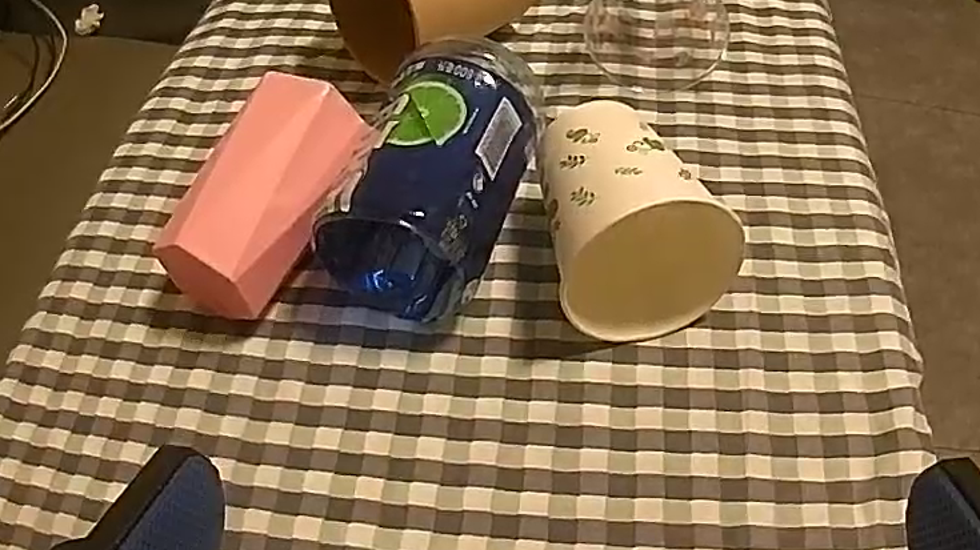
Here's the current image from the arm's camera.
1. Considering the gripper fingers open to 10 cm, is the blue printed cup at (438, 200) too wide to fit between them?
no
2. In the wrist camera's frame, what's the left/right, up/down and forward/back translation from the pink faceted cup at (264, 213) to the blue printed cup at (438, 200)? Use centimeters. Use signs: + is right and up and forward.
7.3, 0.5, -1.3
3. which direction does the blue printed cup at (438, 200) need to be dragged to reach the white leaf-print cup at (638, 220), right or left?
right
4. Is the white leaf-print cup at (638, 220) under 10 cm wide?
yes
